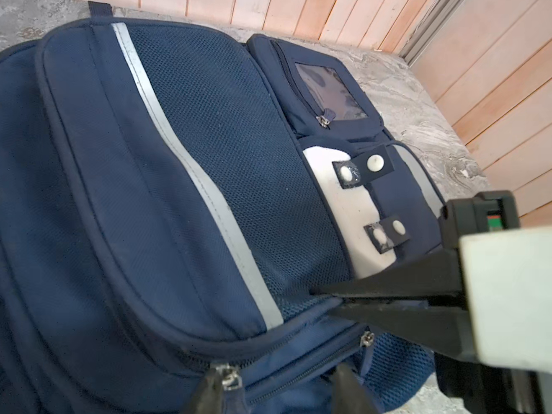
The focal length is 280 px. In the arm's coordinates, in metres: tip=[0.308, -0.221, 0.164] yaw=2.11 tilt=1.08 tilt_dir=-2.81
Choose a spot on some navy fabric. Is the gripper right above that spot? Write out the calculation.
Navy fabric: pixel (67, 299)
Going straight down, the gripper lands at: (241, 389)
Gap right in the picture ≈ -0.081 m
Gap up in the picture ≈ 0.034 m
Picture right, in the arm's axes = (cos(yaw), sin(yaw)) = (cos(2.11), sin(2.11)) = (-0.513, 0.858)
Picture up, in the arm's axes = (-sin(yaw), cos(yaw)) = (-0.858, -0.513)
Move = gap right · picture right + gap up · picture up = -0.081 · (-0.513, 0.858) + 0.034 · (-0.858, -0.513) = (0.012, -0.087) m
Goal = tip + move = (0.308, -0.221) + (0.012, -0.087) = (0.320, -0.308) m
Distance to move = √(0.012² + (-0.087)²) = 0.088 m
Lined up (within 0.02 m)? 0.088 ≥ 0.02, so no
